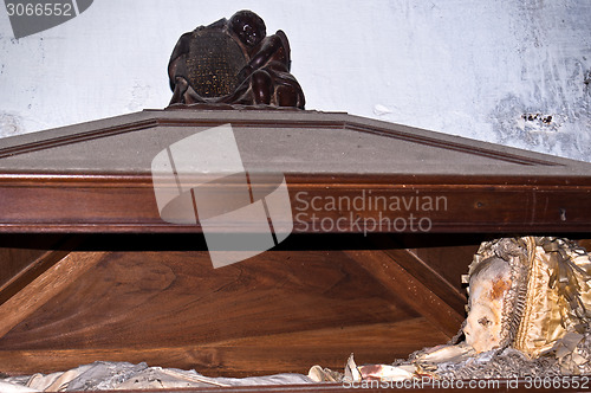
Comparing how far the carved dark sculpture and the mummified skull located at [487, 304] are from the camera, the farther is the carved dark sculpture.
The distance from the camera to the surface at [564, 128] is 2.59 meters.
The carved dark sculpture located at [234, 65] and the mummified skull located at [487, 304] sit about 0.78 meters from each other.
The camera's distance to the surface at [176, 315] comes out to 2.18 meters.
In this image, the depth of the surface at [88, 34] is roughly 2.48 meters.
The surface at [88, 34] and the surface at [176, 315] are 0.75 meters apart.
